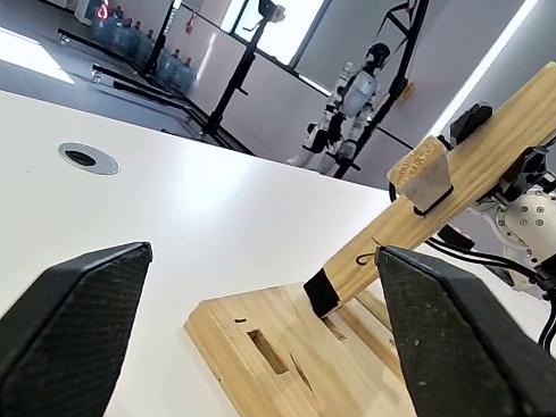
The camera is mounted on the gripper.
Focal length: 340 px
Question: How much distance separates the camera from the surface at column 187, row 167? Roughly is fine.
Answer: ~49 centimetres.

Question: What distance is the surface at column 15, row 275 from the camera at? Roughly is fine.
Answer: ~21 centimetres.

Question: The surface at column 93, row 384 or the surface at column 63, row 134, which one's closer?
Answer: The surface at column 93, row 384.

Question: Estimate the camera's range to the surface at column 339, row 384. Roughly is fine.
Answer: ~23 centimetres.

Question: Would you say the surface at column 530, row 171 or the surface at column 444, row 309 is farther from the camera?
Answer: The surface at column 530, row 171.

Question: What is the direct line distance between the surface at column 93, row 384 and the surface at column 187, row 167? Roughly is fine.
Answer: ~44 centimetres.

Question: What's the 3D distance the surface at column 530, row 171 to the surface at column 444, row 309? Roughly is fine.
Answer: ~24 centimetres.

